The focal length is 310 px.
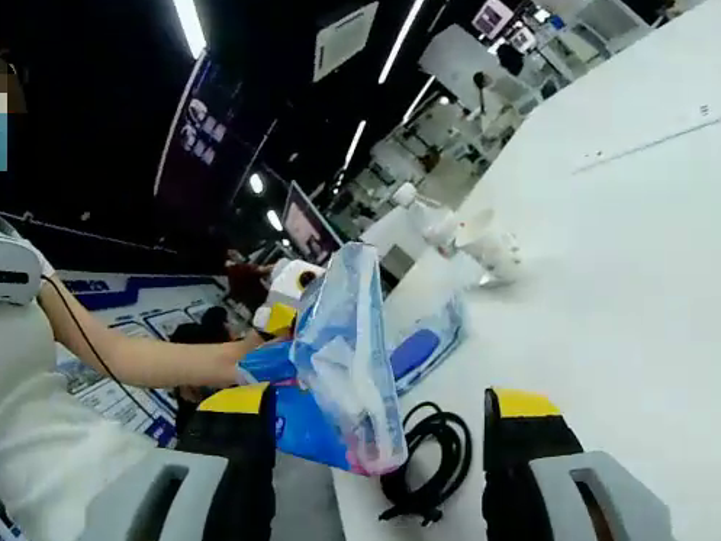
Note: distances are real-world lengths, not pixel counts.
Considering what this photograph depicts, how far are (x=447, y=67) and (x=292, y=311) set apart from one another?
5.97 meters

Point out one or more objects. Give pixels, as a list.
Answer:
- coiled black cable (428, 453)
- pack (348, 373)

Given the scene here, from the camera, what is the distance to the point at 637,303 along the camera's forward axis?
0.16 metres

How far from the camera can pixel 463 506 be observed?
6.72 inches

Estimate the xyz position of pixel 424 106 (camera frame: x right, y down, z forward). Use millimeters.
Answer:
(1156, -3026, 4995)

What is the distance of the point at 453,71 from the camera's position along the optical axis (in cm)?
457.8

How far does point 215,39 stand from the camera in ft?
5.62

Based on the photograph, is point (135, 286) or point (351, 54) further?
point (351, 54)

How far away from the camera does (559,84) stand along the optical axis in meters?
2.03

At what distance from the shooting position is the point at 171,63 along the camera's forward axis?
1.59 meters

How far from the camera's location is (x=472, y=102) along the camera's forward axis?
15.430 feet

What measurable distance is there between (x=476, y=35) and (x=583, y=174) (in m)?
5.87

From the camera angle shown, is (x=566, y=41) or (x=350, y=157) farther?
(x=350, y=157)

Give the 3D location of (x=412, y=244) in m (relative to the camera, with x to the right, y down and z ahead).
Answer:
(0.375, -0.187, 2.176)

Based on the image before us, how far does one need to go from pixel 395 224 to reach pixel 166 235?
10.638 feet

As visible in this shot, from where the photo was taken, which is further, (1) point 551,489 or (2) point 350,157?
(2) point 350,157

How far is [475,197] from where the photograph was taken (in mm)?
771

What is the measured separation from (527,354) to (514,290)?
0.362 ft
